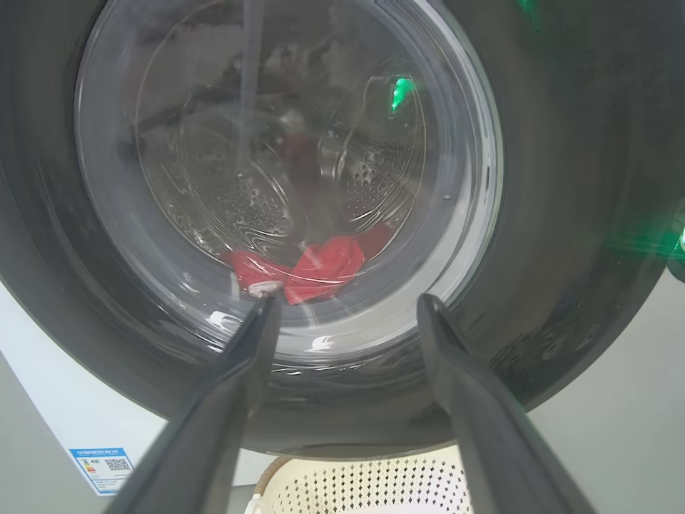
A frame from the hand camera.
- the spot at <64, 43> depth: 21.3 cm.
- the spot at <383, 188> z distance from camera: 32.5 cm.
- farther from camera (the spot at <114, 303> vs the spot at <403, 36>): The spot at <114, 303>.
